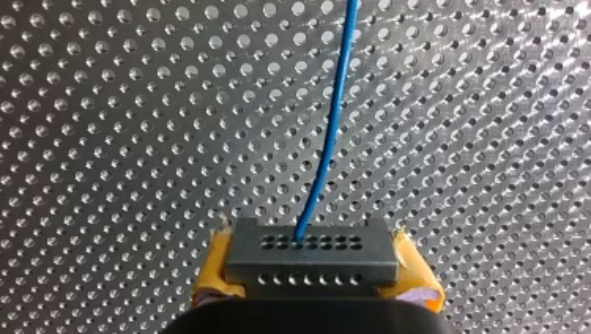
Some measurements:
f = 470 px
How far does point (x=481, y=118) lie from the point of view of this shot? I need it in millimetres. Just the number.
=> 369
More than 800 mm between the camera and point (x=393, y=161)? Reply YES or NO.
=> NO
I'd like the distance from the camera to point (x=234, y=178). I need it in millimetres. Just the number.
=> 388
Work out how far point (x=464, y=317) is from the camera's viewpoint. I need it in millimetres. Just the number.
=> 456
